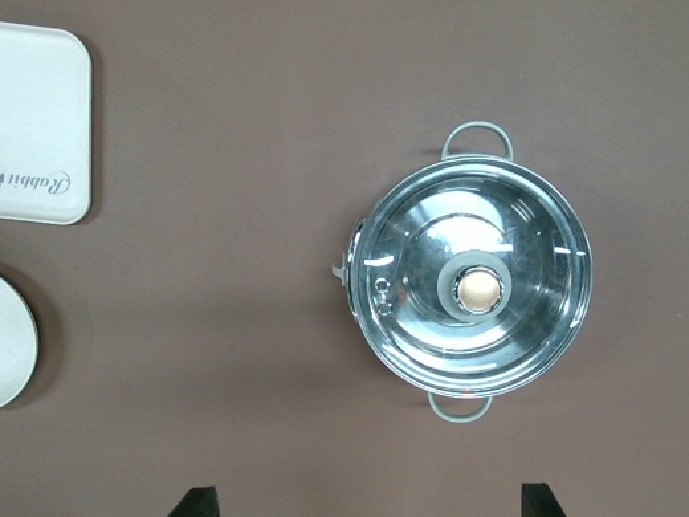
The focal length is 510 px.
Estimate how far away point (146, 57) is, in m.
0.589
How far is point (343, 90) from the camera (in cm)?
59.6
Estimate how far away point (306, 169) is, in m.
0.611
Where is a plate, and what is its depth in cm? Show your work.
Position in the image: (8, 344)
Opposite edges: (7, 284), (7, 403)
Apparent size = 403 - 284 = 119 px
Real size ≈ 15.1 cm
Depth = focal length × real size / apparent size = 510 × 15.1 / 119 = 64.7 cm
